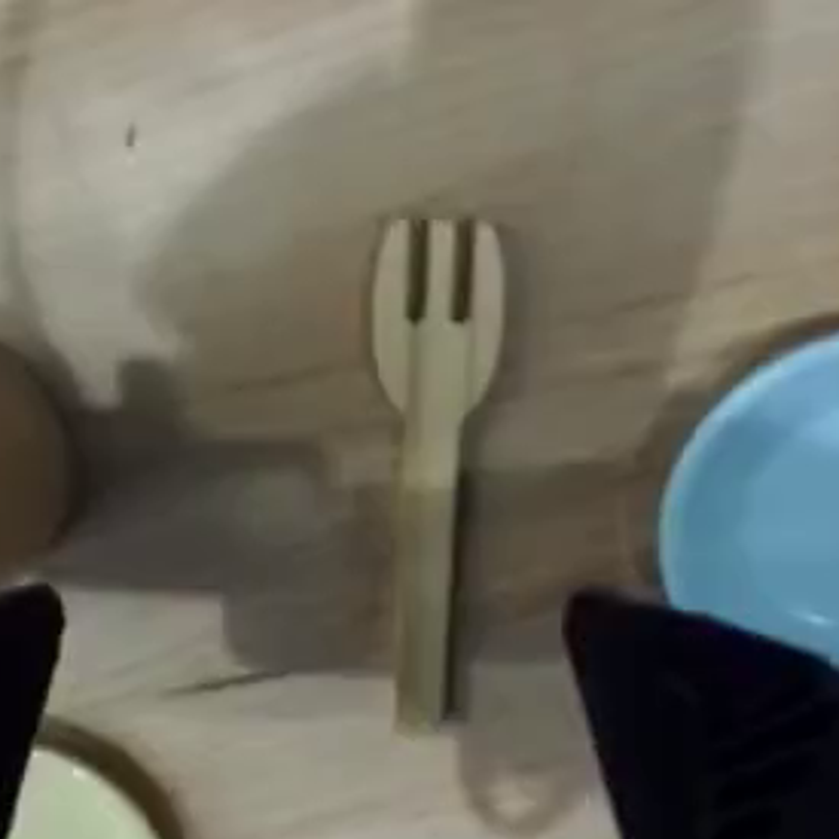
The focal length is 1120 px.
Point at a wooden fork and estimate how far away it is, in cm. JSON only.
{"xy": [437, 270], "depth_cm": 21.1}
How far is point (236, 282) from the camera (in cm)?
22.1
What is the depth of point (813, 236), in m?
0.20
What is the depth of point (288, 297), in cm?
22.1
